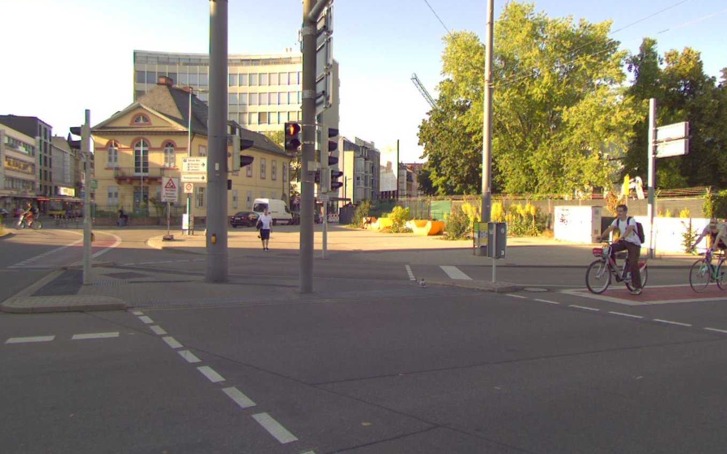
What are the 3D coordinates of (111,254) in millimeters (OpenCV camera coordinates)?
(-8628, 931, 17548)

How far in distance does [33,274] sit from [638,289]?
43.0 feet

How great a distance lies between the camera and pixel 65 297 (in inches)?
318

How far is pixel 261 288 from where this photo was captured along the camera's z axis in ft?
33.6

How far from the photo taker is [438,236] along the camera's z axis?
32170mm

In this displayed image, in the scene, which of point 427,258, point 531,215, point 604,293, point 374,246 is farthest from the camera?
point 531,215

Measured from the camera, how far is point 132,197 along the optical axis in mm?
50895

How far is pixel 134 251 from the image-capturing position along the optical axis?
19503 millimetres

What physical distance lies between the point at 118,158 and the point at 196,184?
789cm

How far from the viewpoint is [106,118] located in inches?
1964

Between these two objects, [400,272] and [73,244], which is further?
[73,244]

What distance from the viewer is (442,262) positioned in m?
17.2

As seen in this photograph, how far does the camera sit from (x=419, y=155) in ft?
220

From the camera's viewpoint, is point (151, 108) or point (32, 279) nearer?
point (32, 279)

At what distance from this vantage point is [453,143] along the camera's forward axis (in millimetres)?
60724

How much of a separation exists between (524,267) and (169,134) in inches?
1695

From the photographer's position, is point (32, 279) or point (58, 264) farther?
point (58, 264)

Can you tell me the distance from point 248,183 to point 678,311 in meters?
58.2

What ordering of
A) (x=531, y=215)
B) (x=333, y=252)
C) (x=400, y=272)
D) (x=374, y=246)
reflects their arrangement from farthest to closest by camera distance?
(x=531, y=215) → (x=374, y=246) → (x=333, y=252) → (x=400, y=272)

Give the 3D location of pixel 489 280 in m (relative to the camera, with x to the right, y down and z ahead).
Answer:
(2.65, 1.09, 11.43)

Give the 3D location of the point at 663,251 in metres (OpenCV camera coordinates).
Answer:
(11.98, 0.92, 22.18)

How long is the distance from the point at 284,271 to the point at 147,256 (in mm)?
6657

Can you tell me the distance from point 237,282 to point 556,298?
20.5 feet
